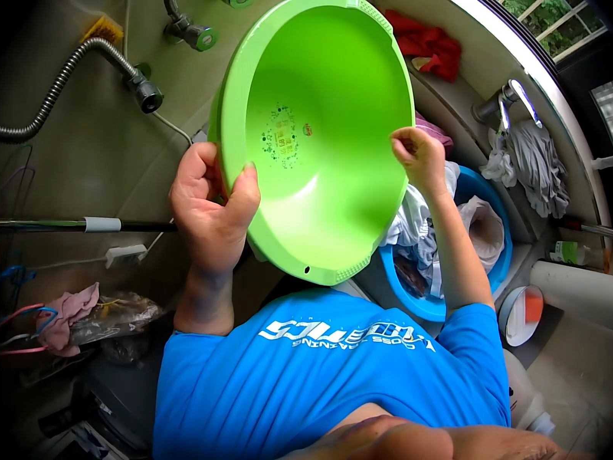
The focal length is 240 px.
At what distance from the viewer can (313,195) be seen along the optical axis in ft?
1.421

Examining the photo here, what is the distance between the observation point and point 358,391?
0.159m

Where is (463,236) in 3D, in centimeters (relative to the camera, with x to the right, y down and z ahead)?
(23.1, 0.7, 29.1)

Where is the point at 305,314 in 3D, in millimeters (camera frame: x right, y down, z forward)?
(-2, 106, 282)

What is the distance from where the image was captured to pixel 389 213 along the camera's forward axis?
1.305 ft

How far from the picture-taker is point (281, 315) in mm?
279

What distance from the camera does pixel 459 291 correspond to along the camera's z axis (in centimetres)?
29.0

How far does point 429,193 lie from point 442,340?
0.213 m

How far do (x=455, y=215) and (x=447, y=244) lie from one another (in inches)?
1.75

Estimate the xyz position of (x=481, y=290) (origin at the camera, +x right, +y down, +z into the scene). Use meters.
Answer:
(0.260, 0.088, 0.271)

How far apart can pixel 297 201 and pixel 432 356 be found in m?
0.335

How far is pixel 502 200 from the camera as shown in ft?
1.495

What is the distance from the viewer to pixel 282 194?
0.435 m

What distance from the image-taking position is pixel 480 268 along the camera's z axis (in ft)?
0.920

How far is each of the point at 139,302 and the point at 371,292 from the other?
2.368ft

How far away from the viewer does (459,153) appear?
1.685 ft

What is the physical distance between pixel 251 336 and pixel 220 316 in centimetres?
5.6

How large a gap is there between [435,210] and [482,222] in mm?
408
